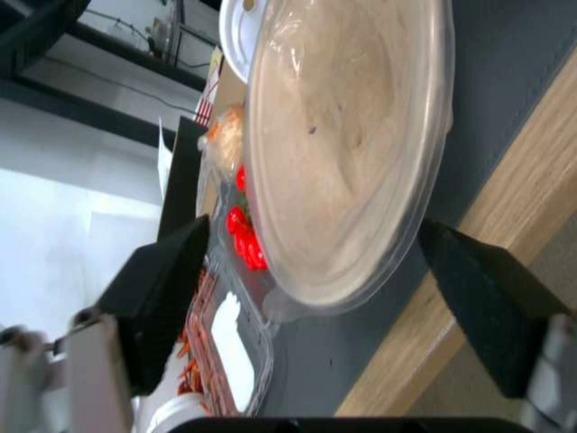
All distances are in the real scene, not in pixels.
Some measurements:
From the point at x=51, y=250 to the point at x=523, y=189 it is 39.1 inches.
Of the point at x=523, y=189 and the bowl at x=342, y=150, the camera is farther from the bowl at x=342, y=150.
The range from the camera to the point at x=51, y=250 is 30.6 inches.
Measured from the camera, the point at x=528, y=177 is 4.7 inches away.
